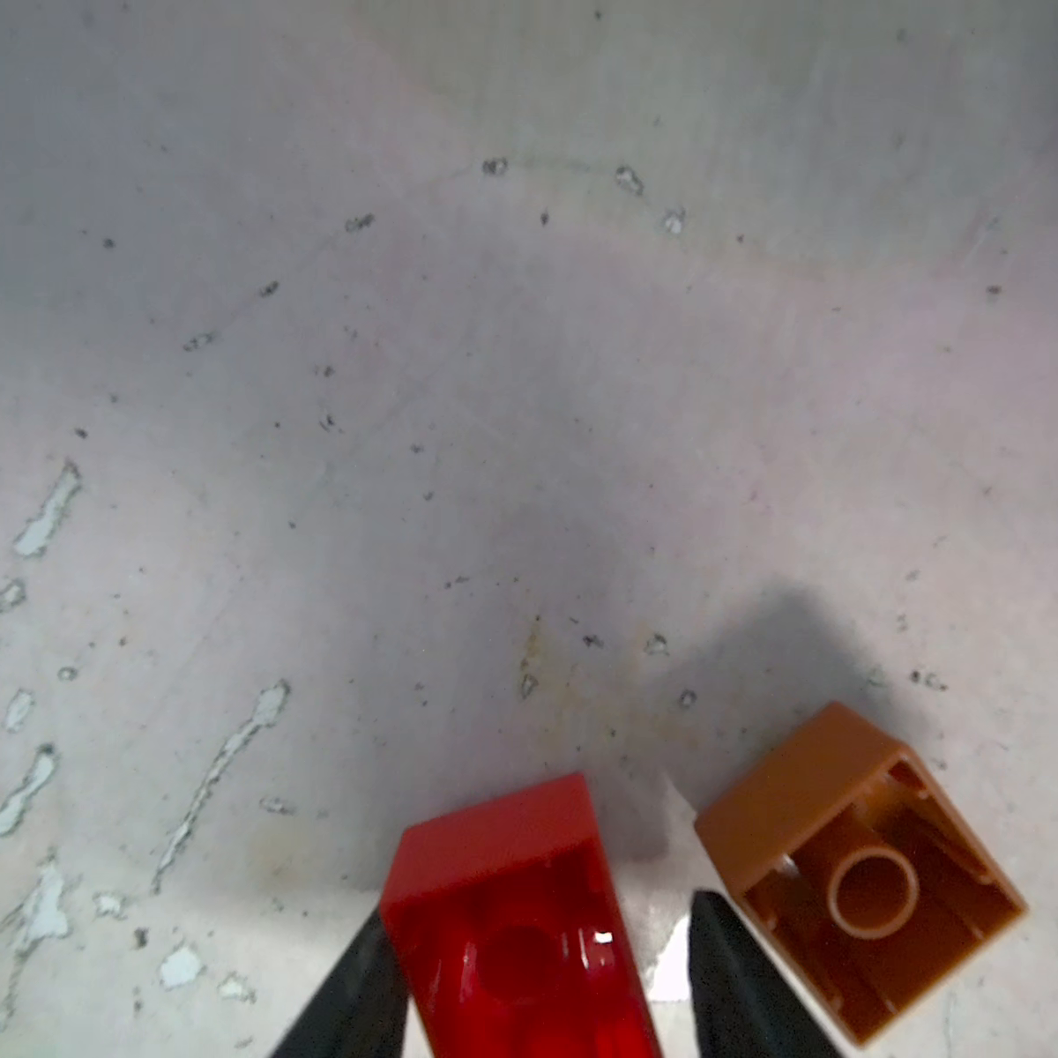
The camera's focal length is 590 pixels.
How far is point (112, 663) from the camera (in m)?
0.098
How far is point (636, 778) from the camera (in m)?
0.105
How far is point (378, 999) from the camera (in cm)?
7.5
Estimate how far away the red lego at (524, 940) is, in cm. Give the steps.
Real size ≈ 3.1 cm
Opposite edges: (405, 974), (620, 914)
Size in the image = √((620 - 405)² + (974 - 914)²) = 223 px
Depth = focal length · real size / size in the image = 590 · 3.1 / 223 = 8.2 cm
